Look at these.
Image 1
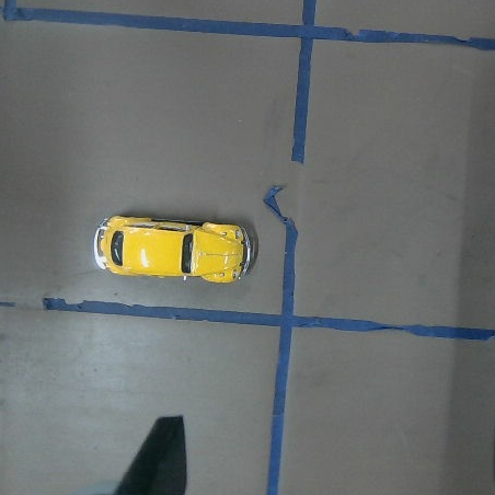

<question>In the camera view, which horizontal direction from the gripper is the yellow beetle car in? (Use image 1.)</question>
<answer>left</answer>
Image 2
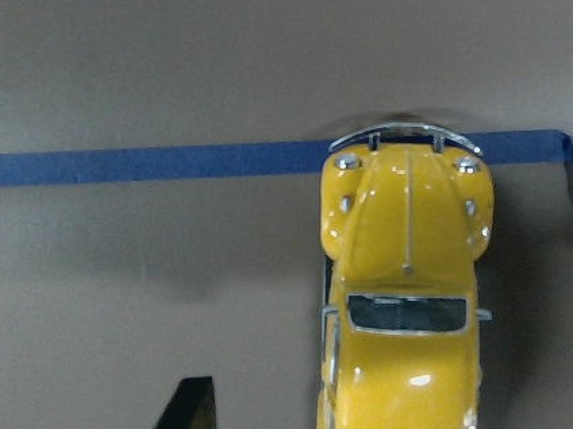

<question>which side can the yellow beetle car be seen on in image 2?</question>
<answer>right</answer>
